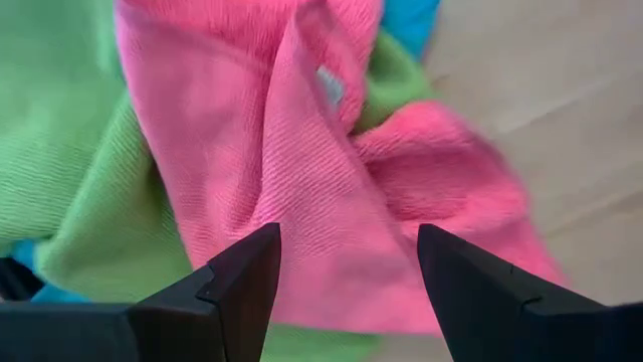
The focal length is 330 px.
Please tell me the depth of the surface at (249, 97) as seen from the camera. (in centimetres) A rough figure will do. Return JSON.
Answer:
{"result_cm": 14}
Estimate depth: the surface at (279, 133). (in centimetres) A rough figure will do. Return JSON.
Answer:
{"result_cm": 13}
How much distance separates the camera from the surface at (563, 192)? (in centimetres) A rough figure will do. Return JSON.
Answer:
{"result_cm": 18}
Compute the norm of the vector from the surface at (563, 192) to the surface at (191, 183). (in centimetres) A rough figure will do. Return JSON.
Answer:
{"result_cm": 19}
Could you check if the surface at (246, 19) is closer to the camera than 24 cm? Return JSON.
Answer:
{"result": true}
Which is the more faraway one, the surface at (494, 314) or the surface at (191, 183)? Return JSON.
Answer:
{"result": "surface at (191, 183)"}
